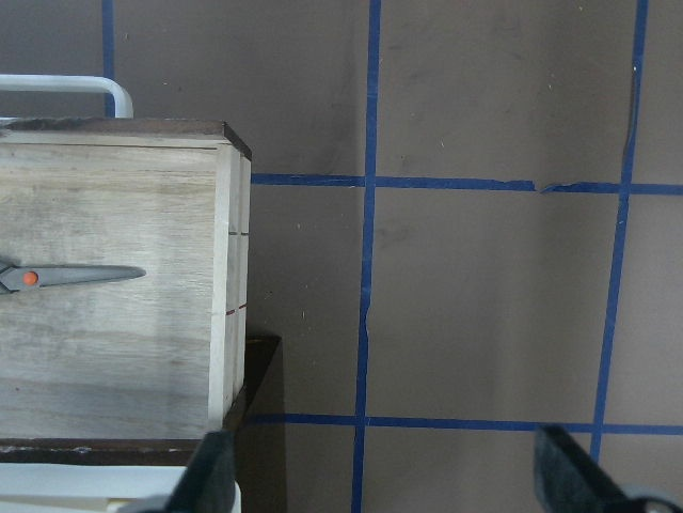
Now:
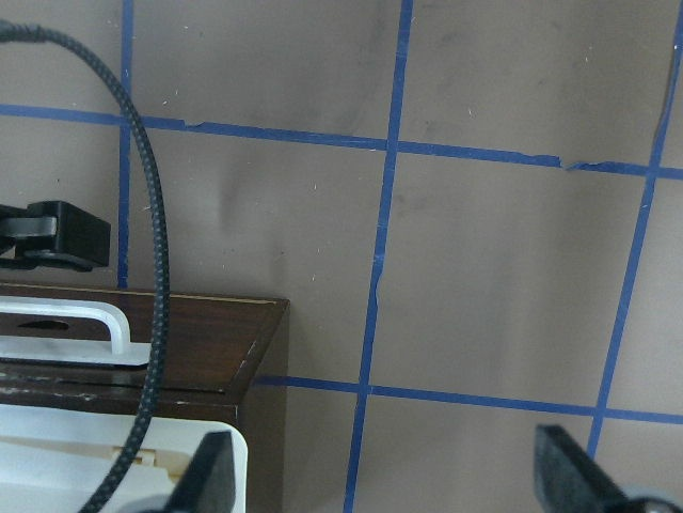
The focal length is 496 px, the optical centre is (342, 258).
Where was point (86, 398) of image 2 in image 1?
[81, 451]
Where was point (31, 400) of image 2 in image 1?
[28, 457]
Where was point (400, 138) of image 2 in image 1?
[377, 173]
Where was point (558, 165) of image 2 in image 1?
[532, 188]
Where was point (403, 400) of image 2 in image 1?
[401, 429]
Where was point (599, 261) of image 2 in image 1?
[581, 278]
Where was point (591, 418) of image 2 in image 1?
[590, 435]
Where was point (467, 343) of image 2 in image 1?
[460, 368]
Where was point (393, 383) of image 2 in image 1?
[389, 412]
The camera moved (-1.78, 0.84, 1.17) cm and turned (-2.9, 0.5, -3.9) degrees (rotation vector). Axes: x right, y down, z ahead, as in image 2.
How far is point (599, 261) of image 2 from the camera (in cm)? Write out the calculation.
In image 1: (581, 278)
Lens distortion: small
With the camera's turn undone = (581, 278) rotated by (2.9, -0.5, 3.9) degrees = (574, 269)
Disparity in x = 574 - 599 = -25 px
Pixels from centre = 574 - 342 = 232 px
Depth = (focal length · move right - pixels from centre · move ahead) / disparity = (496 · (-1.78) - 232 · 1.17) / (-25) = (-882.88 - 271.44) / (-25) = -1154.32 / (-25) = 46.2 cm
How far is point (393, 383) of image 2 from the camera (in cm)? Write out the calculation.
In image 1: (389, 412)
Lens distortion: small
With the camera's turn undone = (389, 412) rotated by (2.9, -0.5, 3.9) degrees = (374, 387)
Disparity in x = 374 - 393 = -19 px
Pixels from centre = 374 - 342 = 32 px
Depth = (focal length · move right - pixels from centre · move ahead) / disparity = (496 · (-1.78) - 32 · 1.17) / (-19) = (-882.88 - 37.44) / (-19) = -920.32 / (-19) = 48.4 cm
